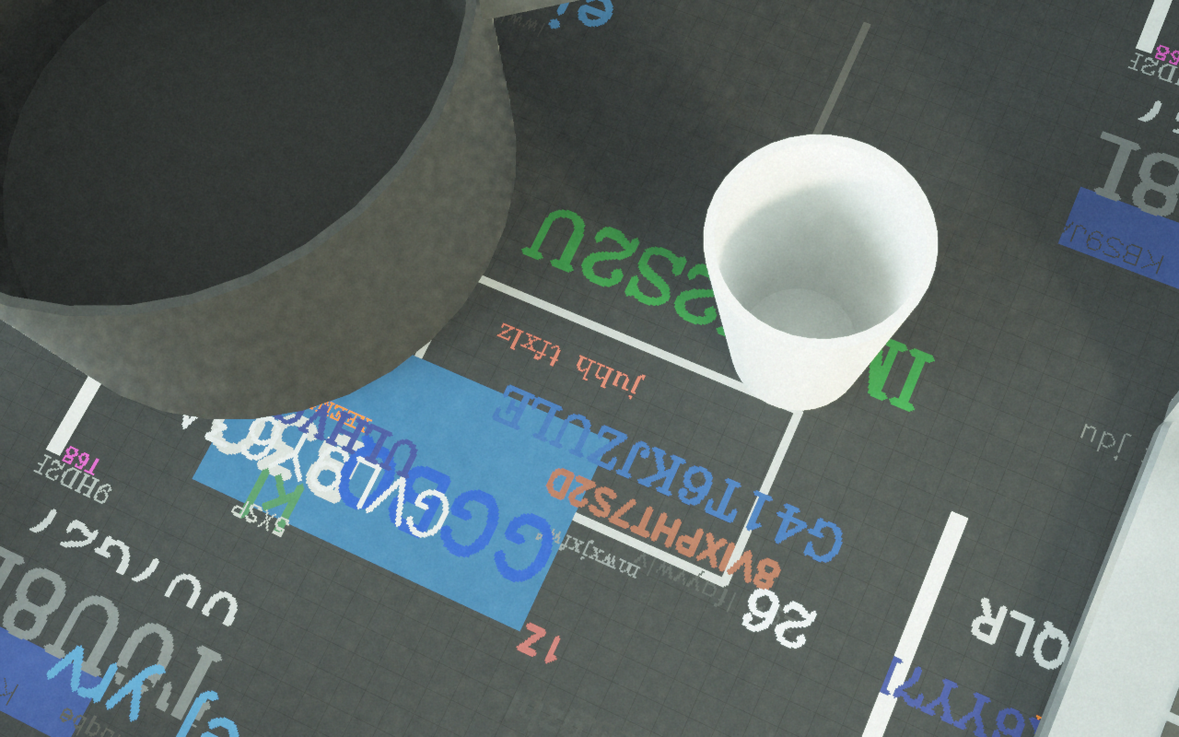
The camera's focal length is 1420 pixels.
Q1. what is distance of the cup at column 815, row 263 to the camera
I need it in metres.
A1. 0.471

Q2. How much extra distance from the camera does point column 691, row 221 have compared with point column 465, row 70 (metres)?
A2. 0.101

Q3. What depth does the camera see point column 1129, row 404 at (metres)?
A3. 0.472

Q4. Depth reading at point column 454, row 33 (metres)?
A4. 0.530

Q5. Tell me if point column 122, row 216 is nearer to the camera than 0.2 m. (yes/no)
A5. No

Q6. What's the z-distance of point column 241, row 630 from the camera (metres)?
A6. 0.471

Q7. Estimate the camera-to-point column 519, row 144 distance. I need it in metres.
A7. 0.518

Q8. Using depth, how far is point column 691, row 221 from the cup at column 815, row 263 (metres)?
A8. 0.054

